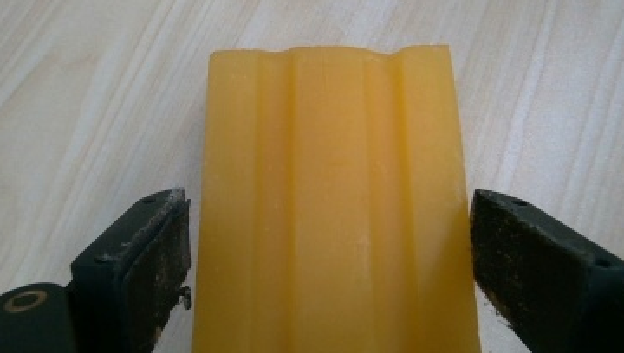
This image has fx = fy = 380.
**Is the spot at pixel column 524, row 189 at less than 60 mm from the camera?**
no

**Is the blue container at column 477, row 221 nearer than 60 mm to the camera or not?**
not in view

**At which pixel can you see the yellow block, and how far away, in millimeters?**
column 335, row 231, 97 mm

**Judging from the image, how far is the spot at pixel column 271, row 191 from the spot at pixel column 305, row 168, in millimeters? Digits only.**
11

